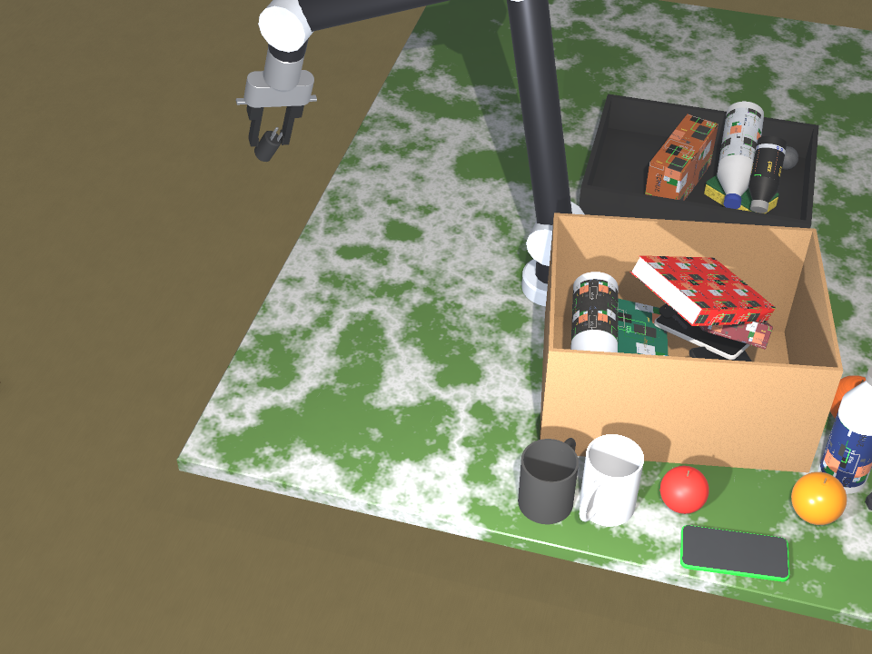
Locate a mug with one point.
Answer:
(607,491)

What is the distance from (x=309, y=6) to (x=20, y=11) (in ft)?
7.911

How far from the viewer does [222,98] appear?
141.91 inches

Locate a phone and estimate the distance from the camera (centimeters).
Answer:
[735,553], 174.6 centimeters

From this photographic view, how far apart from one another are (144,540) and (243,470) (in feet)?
2.449

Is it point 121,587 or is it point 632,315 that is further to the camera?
point 121,587

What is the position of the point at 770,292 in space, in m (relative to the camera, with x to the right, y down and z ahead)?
(0.536, -0.056, 2.007)

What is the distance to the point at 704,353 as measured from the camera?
1912 millimetres

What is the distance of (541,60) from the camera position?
181.6 centimetres

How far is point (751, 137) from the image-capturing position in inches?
89.12

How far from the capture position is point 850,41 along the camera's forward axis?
270.1cm

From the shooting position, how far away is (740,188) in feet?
7.310

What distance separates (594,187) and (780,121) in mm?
421

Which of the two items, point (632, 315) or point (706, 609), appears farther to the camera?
point (706, 609)

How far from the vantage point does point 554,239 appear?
1.897 m

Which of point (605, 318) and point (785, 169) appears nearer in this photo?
point (605, 318)

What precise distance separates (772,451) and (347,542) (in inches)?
38.63

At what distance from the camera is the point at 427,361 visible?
202.0 centimetres

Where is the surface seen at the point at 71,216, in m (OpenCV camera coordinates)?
(-0.939, -0.284, 3.226)
